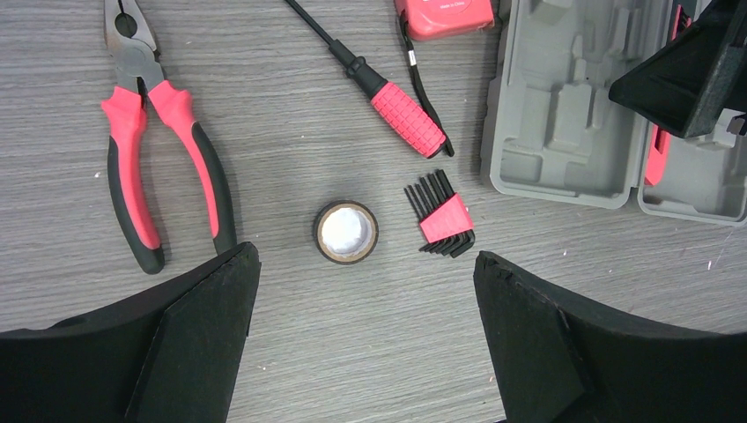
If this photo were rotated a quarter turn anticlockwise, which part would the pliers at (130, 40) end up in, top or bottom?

bottom

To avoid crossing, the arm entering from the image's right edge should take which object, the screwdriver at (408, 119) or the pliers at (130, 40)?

the screwdriver

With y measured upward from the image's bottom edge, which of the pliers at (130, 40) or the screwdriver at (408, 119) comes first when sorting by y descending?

the pliers

